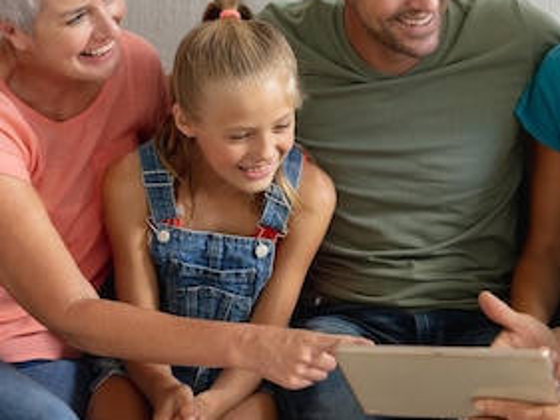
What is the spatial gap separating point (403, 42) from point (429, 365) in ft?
2.03

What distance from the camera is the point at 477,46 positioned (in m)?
2.36

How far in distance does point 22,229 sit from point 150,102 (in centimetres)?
34

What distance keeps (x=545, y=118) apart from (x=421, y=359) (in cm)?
63

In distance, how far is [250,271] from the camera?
90.2 inches

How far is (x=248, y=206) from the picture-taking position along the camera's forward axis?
91.2 inches

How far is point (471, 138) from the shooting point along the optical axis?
2346mm

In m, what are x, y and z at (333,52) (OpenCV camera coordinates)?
(0.08, -0.23, 2.39)

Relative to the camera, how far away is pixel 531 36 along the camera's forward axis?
2.37 m

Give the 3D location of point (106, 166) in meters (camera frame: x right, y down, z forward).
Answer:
(-0.25, -0.06, 2.34)

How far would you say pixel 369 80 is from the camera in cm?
237

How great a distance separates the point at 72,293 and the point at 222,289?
23cm

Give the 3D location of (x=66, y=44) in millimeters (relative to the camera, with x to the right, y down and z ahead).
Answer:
(-286, -223, 2195)

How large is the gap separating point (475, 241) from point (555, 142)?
20cm

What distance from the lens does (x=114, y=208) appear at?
2.30 metres

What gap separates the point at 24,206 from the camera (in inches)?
85.2

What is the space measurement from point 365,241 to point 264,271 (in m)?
0.17

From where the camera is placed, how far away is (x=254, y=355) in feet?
6.84
